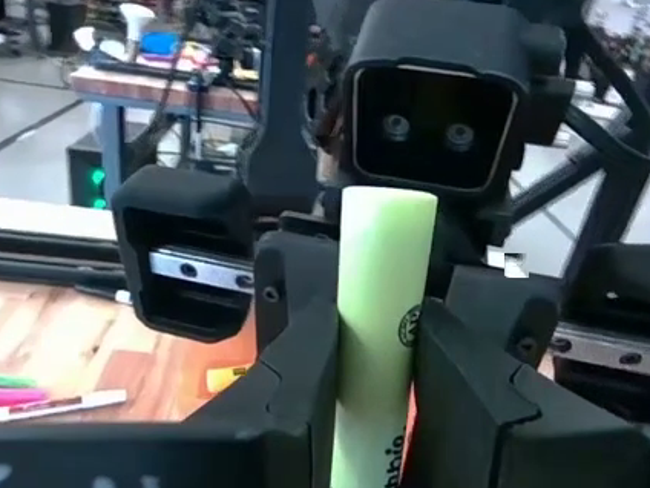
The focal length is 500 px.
I'd like to know how much farther the point at column 290, row 132 is than the point at column 321, row 336 from where the camera is. In centimeters, please.
Answer: 39.0 centimeters
What is the depth value of the point at column 8, row 197? In centimeters, please.
Answer: 248.5 centimeters
What's nearer the camera in this picture, the point at column 433, row 367 or the point at column 641, row 379?
Answer: the point at column 433, row 367
Please verify whether the lens is less than 20 centimeters from the point at column 155, row 378. Answer yes or no.
Answer: no
How far from the point at column 8, row 197 is the point at column 457, row 304? In centimeters, please.
Answer: 286.5 centimeters
The point at column 457, row 304 — depth? In centimeters, please.
Answer: 12.7 centimeters
Give the 3D distance separating the point at column 641, row 379 and the point at column 321, row 336. In centimeters, please.
Answer: 12.9 centimeters
